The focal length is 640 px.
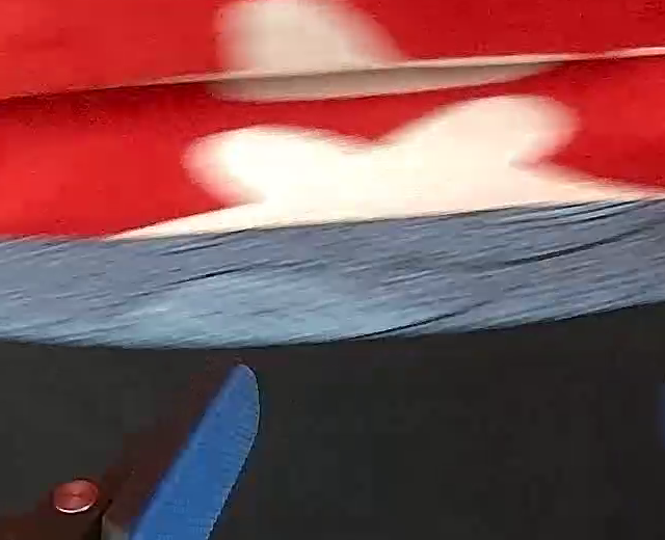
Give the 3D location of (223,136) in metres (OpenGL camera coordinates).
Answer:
(-0.041, 0.048, -0.232)

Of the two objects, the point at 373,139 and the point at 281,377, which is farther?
the point at 373,139

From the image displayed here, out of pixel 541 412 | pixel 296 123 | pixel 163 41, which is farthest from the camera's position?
pixel 296 123

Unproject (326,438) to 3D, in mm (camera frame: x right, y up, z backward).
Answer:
(-3, -45, -170)

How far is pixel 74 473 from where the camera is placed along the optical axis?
17.5cm

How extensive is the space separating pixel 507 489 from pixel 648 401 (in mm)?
46

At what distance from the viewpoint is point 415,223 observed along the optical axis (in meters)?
0.18

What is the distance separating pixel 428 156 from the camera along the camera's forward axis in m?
0.21

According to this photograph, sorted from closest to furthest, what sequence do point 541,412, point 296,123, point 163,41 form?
point 541,412, point 163,41, point 296,123

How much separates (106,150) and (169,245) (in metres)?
0.07

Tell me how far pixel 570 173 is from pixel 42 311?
179mm

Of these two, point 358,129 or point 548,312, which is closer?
point 548,312

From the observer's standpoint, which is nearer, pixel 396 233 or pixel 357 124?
pixel 396 233

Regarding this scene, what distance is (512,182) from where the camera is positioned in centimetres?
20.6

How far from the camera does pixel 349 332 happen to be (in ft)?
0.58

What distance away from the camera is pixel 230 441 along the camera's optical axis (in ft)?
0.36

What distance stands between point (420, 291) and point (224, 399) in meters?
0.08

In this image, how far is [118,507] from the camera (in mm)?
81

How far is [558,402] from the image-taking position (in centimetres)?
16.3

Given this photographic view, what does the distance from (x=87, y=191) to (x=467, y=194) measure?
0.14 meters

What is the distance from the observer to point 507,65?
22.3 centimetres

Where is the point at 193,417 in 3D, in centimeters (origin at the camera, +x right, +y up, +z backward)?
(-2.3, -2.4, -10.1)

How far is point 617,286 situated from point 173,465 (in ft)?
0.43
